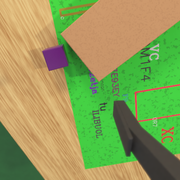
1. Based on this photo, what's the distance between the point at column 103, row 93 and the point at column 2, row 115? (in cm) Tell me briefly.
Looks like 17 centimetres.
2. The box at column 122, row 30 — depth? (in cm) Tell me briefly.
Close to 18 centimetres.
3. From the camera, how far is the point at column 103, row 93? (in cm) Tell me briefly.
26 centimetres from the camera.
4. how far behind the cube at column 55, row 57, depth-wise, is the point at column 48, row 77? (in cm) Tell me briefly.
By about 4 centimetres.
5. Please determine how far apart the box at column 122, row 30 and the cube at column 55, row 57 are. (in cm) Tell me briefly.
Close to 9 centimetres.
6. Determine whether the point at column 124, row 60 or the point at column 7, row 102 is closer to the camera. Tell me briefly.
That's the point at column 124, row 60.
